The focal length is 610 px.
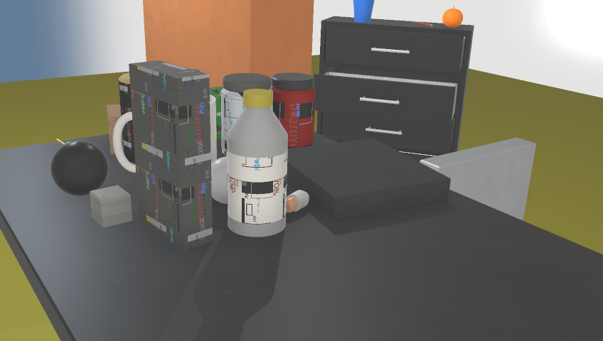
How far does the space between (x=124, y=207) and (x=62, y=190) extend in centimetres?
13.5

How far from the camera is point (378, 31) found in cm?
233.4

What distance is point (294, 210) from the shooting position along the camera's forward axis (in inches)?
28.23

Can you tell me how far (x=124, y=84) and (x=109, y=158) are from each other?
4.99 inches

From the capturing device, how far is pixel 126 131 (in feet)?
2.711

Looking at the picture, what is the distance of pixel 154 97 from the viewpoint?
1.946 ft

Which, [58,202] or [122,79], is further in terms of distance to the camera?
[122,79]

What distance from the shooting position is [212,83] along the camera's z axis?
1980 millimetres

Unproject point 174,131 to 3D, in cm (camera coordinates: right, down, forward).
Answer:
(-12.0, -3.7, 58.0)

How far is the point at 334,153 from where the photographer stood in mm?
828

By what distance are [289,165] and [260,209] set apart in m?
0.159

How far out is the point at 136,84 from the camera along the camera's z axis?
614 mm

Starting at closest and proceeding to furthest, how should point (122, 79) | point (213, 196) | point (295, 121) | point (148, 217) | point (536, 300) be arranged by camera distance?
point (536, 300) → point (148, 217) → point (213, 196) → point (122, 79) → point (295, 121)

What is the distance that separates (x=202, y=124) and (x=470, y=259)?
301 millimetres

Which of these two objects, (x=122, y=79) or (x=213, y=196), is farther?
(x=122, y=79)

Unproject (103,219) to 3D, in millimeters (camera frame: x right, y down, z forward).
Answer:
(-213, 53, 656)

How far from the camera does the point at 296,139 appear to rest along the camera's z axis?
3.042 ft

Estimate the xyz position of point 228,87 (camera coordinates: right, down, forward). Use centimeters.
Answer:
(-10.1, -11.5, 84.6)

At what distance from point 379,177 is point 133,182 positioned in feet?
1.034

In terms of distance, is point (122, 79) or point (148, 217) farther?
point (122, 79)

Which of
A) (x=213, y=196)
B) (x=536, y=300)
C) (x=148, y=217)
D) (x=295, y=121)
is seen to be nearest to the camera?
(x=536, y=300)

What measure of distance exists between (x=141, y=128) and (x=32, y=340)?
138.6 cm

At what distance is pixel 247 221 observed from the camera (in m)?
0.647
